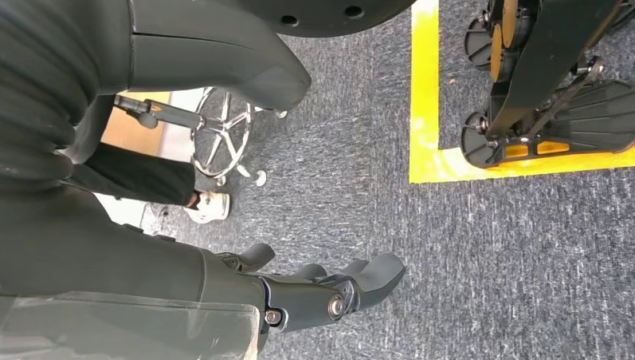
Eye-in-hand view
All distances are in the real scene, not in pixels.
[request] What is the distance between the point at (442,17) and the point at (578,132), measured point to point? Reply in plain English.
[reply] The vector from the point at (442,17) to the point at (578,132) has a length of 35.4 cm.
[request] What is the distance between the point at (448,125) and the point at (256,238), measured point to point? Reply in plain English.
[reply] The vector from the point at (448,125) to the point at (256,238) has a length of 64.4 cm.
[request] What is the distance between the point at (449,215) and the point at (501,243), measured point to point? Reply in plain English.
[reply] The vector from the point at (449,215) to the point at (501,243) has a length of 9.7 cm.
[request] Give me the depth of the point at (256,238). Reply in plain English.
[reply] From where the picture was taken, the point at (256,238) is about 104.0 cm away.
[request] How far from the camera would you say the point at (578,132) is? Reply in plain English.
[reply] Along the camera's viewing axis, the point at (578,132) is 48.8 cm out.
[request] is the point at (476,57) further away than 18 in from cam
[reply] yep
